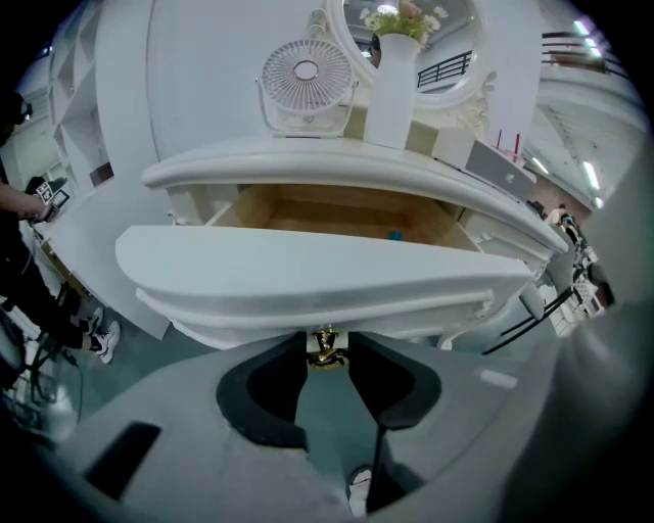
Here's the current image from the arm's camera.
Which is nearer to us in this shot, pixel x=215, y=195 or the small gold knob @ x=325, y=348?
the small gold knob @ x=325, y=348
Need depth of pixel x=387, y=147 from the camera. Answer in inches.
10.2 in
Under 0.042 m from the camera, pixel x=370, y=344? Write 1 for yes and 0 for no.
0
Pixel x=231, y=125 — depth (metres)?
0.312 m
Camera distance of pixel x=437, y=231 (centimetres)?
21.9 cm
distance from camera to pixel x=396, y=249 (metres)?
0.089 m
